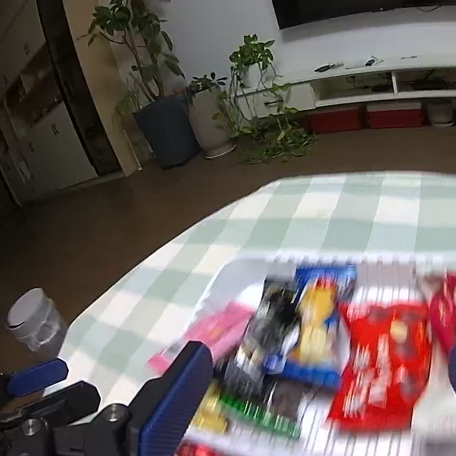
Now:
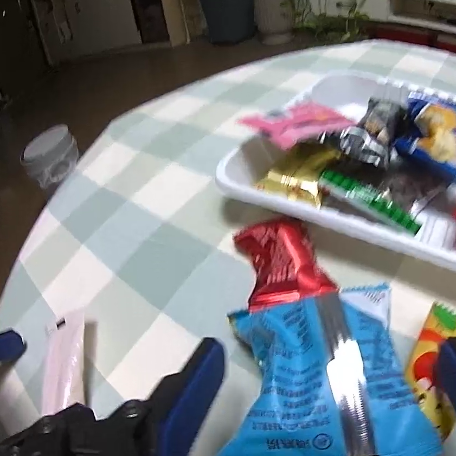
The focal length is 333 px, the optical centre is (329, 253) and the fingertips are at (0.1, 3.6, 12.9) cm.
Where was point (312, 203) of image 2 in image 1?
[215, 426]
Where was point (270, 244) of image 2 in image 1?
out of view
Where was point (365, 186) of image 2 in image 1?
[251, 406]
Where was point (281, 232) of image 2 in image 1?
[198, 454]
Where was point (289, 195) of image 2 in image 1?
[198, 421]
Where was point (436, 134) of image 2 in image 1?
[303, 337]
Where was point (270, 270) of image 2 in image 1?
out of view
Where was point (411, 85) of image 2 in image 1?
[298, 255]
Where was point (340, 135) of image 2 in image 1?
[221, 367]
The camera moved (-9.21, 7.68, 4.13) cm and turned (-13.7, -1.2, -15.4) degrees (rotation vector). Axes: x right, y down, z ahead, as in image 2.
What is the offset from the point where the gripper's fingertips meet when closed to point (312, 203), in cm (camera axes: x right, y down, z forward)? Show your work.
In image 1: (215, 426)
Lens distortion: too large to triangulate
Depth ≈ 19.1 cm
Right of the camera = (x - centre x) × depth / focal length = (312 - 329) × 19.1 / 333 = -1.0 cm
Down from the camera = (y - centre y) × depth / focal length = (203 - 253) × 19.1 / 333 = -2.9 cm
From the fingertips = (right, down, depth) - fingertips = (-1.0, -2.9, 19.1) - (0.1, 3.6, 12.9) = (-1.1, -6.5, 6.2) cm
Between the fingers? no
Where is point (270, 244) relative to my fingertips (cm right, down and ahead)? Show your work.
In image 1: out of view, so can't triangulate
Depth ≈ 17.8 cm
Right of the camera = (x - centre x) × depth / focal length = (270 - 329) × 17.8 / 333 = -3.2 cm
Down from the camera = (y - centre y) × depth / focal length = (244 - 253) × 17.8 / 333 = -0.5 cm
From the fingertips = (right, down, depth) - fingertips = (-3.2, -0.5, 17.8) - (0.1, 3.6, 12.9) = (-3.3, -4.1, 4.9) cm
Between the fingers? no
